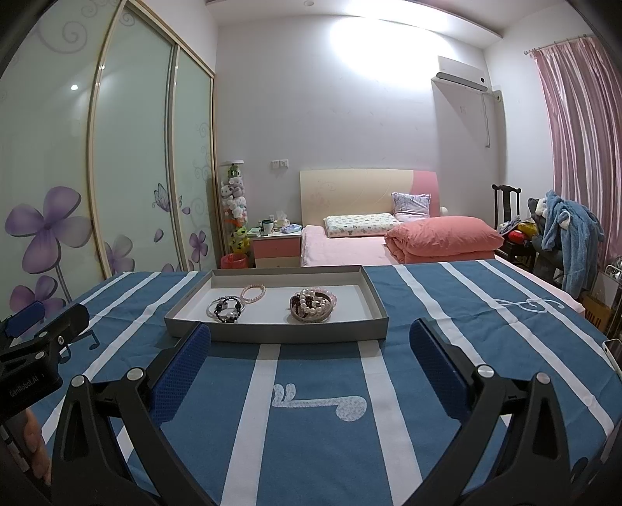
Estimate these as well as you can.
Which has more distance from the camera: the table near x=319, y=440 or the shallow grey tray near x=272, y=334?
The shallow grey tray, it's more distant.
In this picture, how far from the camera is the small metal dish near x=313, y=308?
0.36 m from the camera.
Which sits closer to the camera, the surface at x=369, y=151 or the surface at x=389, y=267, in this frame?
I'd say the surface at x=389, y=267.
Depth to the surface at x=260, y=246, please.
The surface at x=260, y=246 sits about 2.14 m away.
